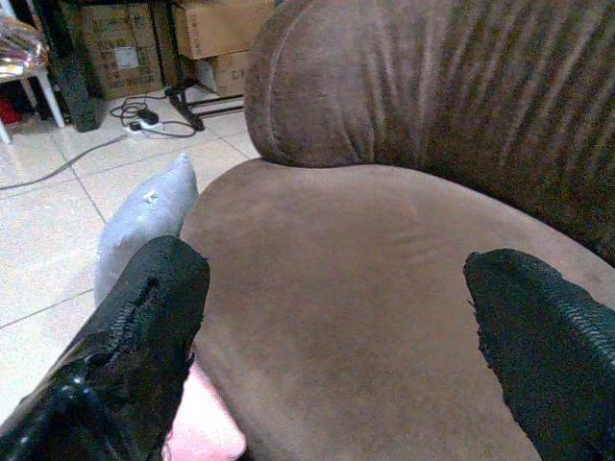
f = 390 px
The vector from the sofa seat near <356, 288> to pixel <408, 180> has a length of 29.9 centimeters.
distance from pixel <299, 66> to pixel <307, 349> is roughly 42.6 centimeters
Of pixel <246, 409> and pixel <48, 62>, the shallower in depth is pixel <246, 409>.
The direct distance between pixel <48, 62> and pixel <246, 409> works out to 163.0 centimeters.
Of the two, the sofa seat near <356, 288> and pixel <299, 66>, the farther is pixel <299, 66>.
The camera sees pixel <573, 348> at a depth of 6.6 centimeters.
